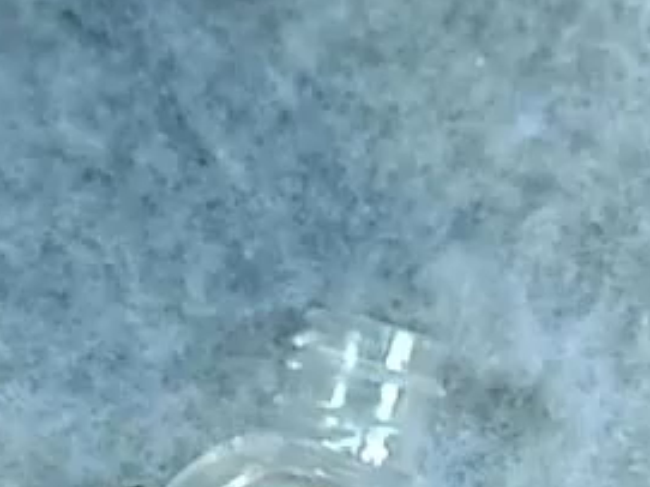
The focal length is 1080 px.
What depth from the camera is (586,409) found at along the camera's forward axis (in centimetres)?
13.8

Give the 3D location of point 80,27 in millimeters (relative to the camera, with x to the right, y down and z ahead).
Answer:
(-27, -24, 123)

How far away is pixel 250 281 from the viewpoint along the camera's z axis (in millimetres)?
131

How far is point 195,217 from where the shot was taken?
5.08 inches

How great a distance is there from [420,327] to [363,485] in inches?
0.83

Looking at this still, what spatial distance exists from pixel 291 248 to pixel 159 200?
17 mm

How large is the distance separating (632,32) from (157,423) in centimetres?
7.4

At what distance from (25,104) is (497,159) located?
55mm

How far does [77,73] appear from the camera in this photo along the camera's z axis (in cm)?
12.4

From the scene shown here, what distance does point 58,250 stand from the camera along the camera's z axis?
0.129m

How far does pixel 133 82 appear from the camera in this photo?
125 mm

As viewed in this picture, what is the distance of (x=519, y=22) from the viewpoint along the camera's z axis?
12.6 cm

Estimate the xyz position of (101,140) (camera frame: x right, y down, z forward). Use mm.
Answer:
(-26, -12, 126)

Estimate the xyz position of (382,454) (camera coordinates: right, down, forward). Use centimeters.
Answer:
(0.7, 2.7, 13.5)

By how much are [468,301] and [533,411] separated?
18 mm

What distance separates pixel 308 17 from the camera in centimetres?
12.5

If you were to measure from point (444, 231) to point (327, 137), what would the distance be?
0.060 feet

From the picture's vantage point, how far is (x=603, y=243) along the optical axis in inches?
5.24
